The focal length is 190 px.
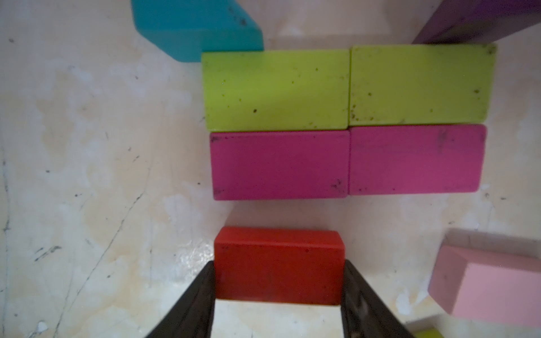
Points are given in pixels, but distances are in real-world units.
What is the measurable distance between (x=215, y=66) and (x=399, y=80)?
76 mm

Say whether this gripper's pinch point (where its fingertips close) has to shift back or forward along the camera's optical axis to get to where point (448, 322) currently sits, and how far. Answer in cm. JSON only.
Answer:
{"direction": "forward", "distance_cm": 1.9}

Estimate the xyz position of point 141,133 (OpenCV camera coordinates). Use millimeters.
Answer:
(-65, -15, 94)

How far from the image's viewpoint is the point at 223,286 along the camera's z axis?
90 mm

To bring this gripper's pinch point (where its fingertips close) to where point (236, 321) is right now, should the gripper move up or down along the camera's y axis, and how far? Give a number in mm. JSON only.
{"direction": "down", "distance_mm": 33}

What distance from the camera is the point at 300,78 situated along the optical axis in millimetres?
78

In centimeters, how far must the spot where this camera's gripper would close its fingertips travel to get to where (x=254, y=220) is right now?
2.7

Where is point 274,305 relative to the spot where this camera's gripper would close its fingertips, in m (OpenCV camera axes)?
(0.001, 0.024, 0.013)

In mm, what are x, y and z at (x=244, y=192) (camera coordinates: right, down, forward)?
(-12, 11, 84)

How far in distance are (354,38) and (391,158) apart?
56mm

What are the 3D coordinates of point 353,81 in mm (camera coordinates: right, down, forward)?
(34, -33, 78)

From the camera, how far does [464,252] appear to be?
9.9 cm

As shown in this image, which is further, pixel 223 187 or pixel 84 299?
pixel 84 299

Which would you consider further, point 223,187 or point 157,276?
point 157,276

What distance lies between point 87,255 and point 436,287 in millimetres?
194

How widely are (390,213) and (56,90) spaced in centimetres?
17.8

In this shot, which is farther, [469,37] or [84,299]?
[84,299]

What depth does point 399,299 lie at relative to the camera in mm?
111

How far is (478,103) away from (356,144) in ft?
0.179

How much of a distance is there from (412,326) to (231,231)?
122 mm

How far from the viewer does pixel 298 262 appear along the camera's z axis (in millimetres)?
87

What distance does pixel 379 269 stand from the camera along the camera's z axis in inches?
4.23

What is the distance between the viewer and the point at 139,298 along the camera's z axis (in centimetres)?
10.7

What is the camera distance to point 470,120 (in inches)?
3.23

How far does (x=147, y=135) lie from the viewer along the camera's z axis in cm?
9.5
